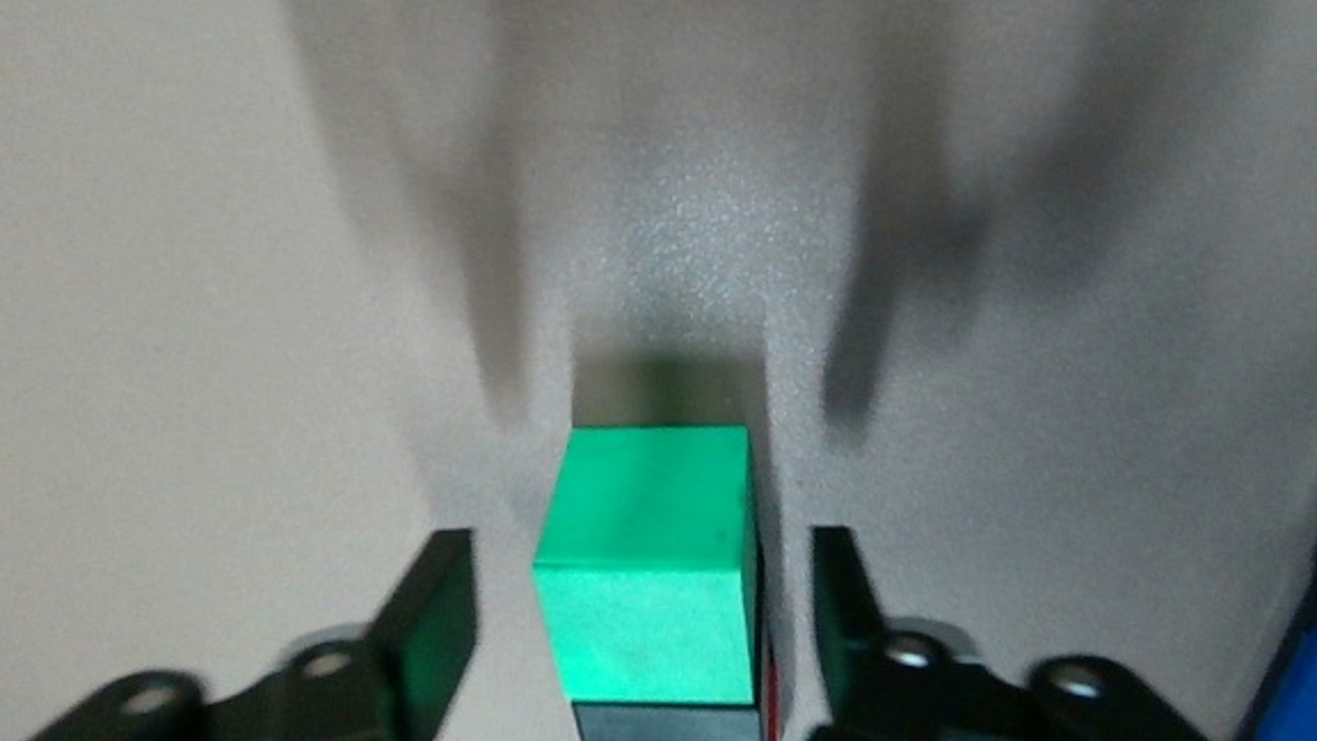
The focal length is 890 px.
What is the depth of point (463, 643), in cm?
14.7
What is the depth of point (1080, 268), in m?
0.15
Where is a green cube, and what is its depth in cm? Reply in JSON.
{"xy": [645, 552], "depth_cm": 14.7}
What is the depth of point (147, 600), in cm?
22.1
